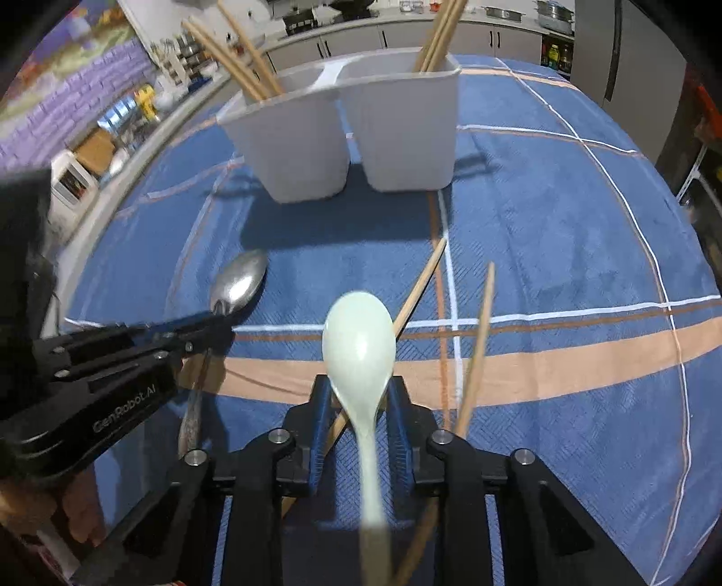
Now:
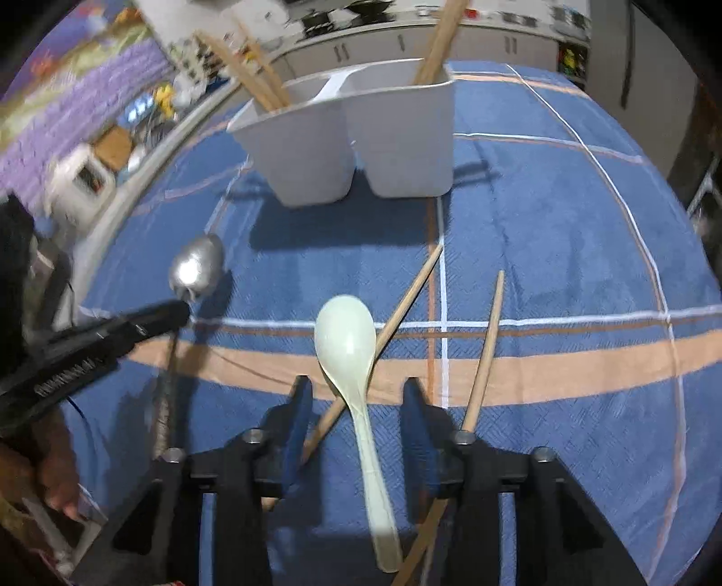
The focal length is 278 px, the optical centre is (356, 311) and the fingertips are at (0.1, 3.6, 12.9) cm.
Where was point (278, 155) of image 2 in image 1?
[272, 147]
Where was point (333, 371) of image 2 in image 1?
[343, 376]
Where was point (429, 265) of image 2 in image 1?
[434, 261]
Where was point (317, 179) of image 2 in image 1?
[313, 173]
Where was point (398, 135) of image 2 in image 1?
[400, 126]
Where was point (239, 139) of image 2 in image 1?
[230, 131]
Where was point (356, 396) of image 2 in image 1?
[368, 400]
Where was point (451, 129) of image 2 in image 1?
[455, 120]
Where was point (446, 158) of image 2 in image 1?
[449, 150]
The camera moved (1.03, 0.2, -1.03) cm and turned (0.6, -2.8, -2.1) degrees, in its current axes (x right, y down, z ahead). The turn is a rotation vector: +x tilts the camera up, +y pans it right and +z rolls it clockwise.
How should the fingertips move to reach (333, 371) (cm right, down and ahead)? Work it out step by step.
In image 1: (343, 376)
Lens distortion: small
Without the rotation = (343, 376) rotated by (-0.6, 2.8, 2.1) degrees = (354, 379)
Disparity in x = 354 − 333 = 21 px
Pixels from centre = 354 − 356 = -2 px
Depth = (focal length × move right − pixels from centre × move ahead) / disparity = (278 × 1.03 − (-2) × (-1.03)) / 21 = (286.34 − 2.06) / 21 = 284.28 / 21 = 13.5 cm
Right of the camera = (x − centre x) × depth / focal length = (333 − 356) × 13.5 / 278 = -1.1 cm
Down from the camera = (y − centre y) × depth / focal length = (371 − 311) × 13.5 / 278 = 2.9 cm
From the fingertips = (right, down, depth) − fingertips = (-1.1, 2.9, 13.5) − (0.1, 3.6, 12.9) = (-1.2, -0.7, 0.6) cm
If I closed now, would that point be between the fingertips? maybe
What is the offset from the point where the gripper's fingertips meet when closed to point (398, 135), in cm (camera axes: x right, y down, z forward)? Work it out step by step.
In image 1: (400, 126)
Lens distortion: too large to triangulate
Depth by eye ≈ 14.2 cm
Right of the camera ≈ 2.5 cm
Down from the camera ≈ -10.7 cm
From the fingertips = (right, down, depth) − fingertips = (2.5, -10.7, 14.2) − (0.1, 3.6, 12.9) = (2.4, -14.3, 1.3) cm
If I closed now, would that point be between the fingertips? no
